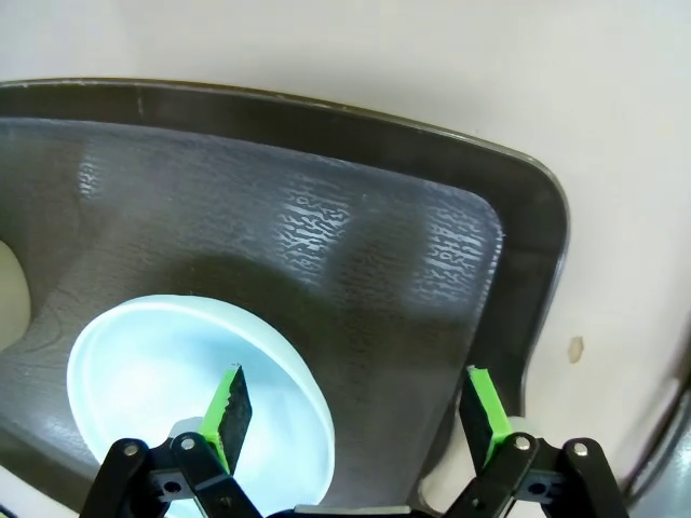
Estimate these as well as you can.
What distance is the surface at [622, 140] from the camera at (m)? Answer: 0.149 meters.
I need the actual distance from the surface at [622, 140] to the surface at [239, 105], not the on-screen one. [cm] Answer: 17.3 centimeters.
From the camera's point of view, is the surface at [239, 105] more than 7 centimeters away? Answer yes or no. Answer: Yes.
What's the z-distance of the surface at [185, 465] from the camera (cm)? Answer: 8.7 centimeters.
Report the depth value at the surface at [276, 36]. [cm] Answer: 14.6 centimeters.
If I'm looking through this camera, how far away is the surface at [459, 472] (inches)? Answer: 7.8 inches.
